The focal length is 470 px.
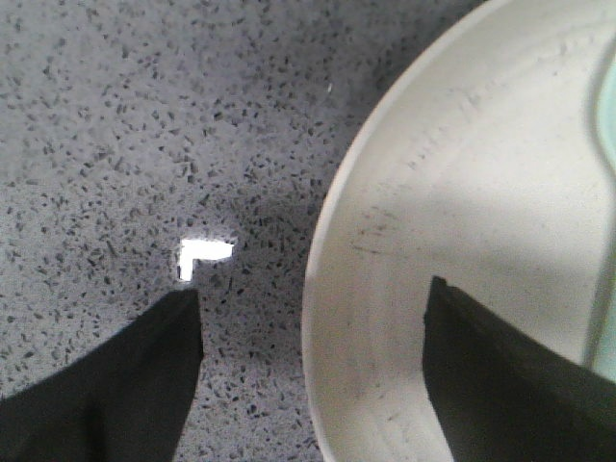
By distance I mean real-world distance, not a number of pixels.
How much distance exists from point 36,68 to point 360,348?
0.443ft

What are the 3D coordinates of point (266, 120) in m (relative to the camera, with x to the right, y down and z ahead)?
(-0.013, -0.028, 0.148)

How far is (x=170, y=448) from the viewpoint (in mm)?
96

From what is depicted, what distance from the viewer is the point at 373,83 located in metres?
0.14

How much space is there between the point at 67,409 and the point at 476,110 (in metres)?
0.12

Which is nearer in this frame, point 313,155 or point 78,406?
point 78,406

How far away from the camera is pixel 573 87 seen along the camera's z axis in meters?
0.14

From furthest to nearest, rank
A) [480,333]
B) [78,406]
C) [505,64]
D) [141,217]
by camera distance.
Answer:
[141,217]
[505,64]
[480,333]
[78,406]

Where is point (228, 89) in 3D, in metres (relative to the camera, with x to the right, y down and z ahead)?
(-0.025, -0.037, 0.148)

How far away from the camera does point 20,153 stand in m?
0.15

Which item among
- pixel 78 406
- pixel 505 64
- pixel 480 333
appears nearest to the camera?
pixel 78 406

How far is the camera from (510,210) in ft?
0.47

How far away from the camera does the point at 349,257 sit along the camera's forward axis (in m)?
0.14

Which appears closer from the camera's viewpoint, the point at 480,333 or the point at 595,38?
the point at 480,333

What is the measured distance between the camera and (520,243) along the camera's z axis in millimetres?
142

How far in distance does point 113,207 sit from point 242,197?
4.2 cm

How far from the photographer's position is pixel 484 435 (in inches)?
3.46

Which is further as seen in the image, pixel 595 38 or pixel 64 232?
pixel 64 232

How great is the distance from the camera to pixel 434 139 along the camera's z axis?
0.14 meters

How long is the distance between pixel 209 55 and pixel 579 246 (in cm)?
12.6

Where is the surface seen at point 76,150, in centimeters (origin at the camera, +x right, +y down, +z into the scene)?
(-7.5, -1.9, 15.3)

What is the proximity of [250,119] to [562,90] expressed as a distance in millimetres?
93

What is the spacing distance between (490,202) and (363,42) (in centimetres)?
6.2
